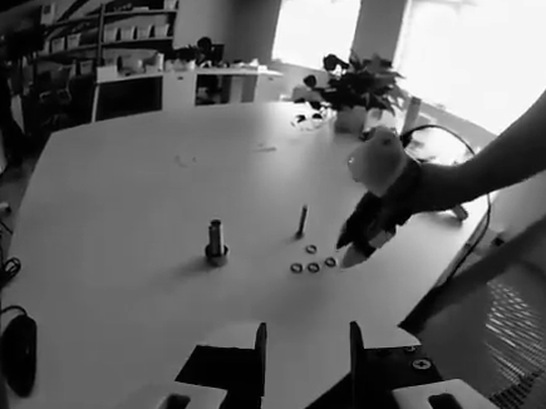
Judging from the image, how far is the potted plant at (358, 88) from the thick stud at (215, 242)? approx. 86 centimeters
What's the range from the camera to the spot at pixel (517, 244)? approx. 23 centimeters
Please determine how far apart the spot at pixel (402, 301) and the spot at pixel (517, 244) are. approx. 19 centimeters
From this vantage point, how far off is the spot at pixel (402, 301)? approx. 34 centimeters
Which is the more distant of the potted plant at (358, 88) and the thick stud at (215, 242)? the potted plant
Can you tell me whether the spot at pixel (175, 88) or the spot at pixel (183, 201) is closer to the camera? the spot at pixel (183, 201)
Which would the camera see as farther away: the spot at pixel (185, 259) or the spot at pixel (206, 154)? the spot at pixel (206, 154)
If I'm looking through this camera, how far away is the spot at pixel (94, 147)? approx. 69 centimeters
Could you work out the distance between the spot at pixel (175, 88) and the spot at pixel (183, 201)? approx. 273 centimeters
